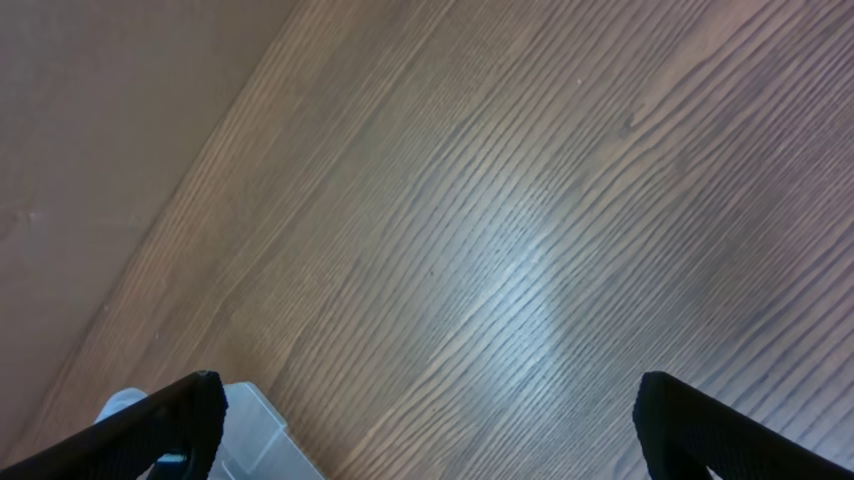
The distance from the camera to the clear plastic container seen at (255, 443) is 457 millimeters.
